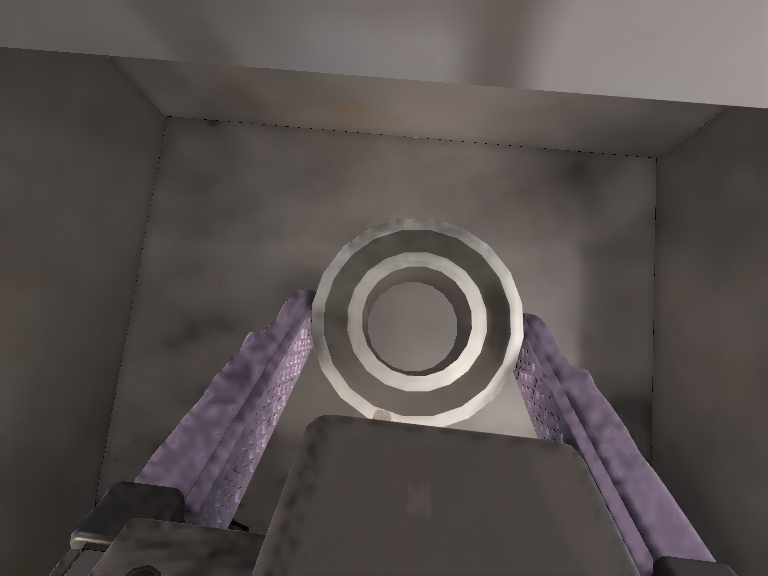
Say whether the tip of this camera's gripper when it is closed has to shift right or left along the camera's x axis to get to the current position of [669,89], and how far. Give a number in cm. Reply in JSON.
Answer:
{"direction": "right", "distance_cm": 7.4}

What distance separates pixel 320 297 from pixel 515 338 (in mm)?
67

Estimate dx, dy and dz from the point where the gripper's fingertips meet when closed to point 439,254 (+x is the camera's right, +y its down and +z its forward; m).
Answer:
(0.007, -0.024, -0.019)

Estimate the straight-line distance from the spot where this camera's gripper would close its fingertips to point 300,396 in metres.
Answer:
0.197

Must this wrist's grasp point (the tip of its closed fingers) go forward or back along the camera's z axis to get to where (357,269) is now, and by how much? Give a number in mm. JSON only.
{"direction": "back", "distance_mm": 19}

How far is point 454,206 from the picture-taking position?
35.3 cm

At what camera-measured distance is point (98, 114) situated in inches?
11.48

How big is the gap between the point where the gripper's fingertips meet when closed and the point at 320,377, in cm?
18.8

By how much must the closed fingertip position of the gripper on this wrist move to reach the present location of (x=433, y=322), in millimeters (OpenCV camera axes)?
(27, 14, 172)

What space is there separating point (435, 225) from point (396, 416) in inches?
2.60

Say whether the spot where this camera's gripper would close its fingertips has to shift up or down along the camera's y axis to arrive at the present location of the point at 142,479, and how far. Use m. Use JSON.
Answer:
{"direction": "down", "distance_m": 0.021}

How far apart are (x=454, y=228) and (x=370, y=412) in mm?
69

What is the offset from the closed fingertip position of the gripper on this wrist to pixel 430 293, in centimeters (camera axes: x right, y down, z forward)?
(2.5, -0.9, 17.6)

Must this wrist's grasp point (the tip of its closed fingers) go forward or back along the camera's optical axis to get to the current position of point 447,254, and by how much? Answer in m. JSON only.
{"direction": "back", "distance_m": 0.019}

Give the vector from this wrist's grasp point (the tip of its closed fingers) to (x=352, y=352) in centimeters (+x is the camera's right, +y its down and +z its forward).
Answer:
(-2.2, 0.9, -2.3)

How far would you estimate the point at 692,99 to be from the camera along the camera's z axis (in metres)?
0.133

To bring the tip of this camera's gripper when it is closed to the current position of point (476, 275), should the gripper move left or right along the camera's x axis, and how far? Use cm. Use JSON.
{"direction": "right", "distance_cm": 2.0}

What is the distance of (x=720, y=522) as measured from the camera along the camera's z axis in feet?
0.824

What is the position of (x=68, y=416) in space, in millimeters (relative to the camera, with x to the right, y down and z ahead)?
(-213, 87, 292)

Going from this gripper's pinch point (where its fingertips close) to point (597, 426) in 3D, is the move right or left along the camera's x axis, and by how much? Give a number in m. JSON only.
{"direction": "right", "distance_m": 0.038}
